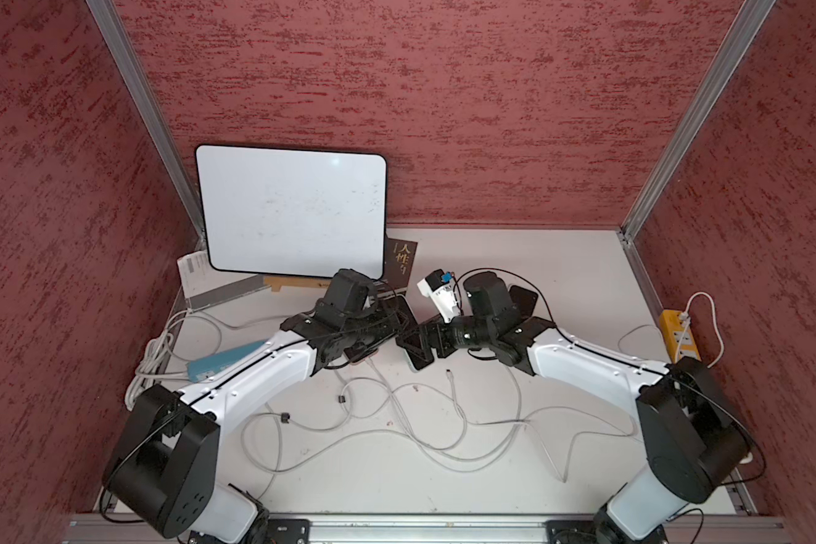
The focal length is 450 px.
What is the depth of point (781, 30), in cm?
79.3
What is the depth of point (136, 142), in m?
0.969
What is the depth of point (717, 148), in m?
0.951
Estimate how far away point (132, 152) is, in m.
0.949
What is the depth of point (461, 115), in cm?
100.7
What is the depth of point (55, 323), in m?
0.731
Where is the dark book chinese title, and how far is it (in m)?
(400, 253), 1.160 m
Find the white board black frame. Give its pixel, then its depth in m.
(266, 210), 1.007 m
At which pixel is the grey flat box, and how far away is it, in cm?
(205, 288), 108.6 cm
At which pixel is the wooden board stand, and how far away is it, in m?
(276, 283), 1.088 m
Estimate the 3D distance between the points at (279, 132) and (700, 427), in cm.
95.9
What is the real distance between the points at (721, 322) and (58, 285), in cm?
125.0
